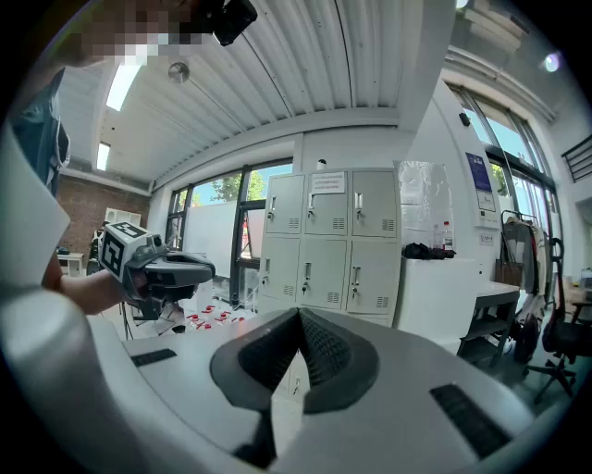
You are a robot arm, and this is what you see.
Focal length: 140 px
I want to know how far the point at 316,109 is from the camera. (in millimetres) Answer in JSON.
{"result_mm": 1374}

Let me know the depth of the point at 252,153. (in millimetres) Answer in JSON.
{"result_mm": 1787}

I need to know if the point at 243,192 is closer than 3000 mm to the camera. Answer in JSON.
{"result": true}

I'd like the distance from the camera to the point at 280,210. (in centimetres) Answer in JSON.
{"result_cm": 98.8}

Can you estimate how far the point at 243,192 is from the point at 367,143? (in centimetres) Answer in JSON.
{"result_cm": 179.6}

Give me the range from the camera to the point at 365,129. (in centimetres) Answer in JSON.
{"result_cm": 130.8}

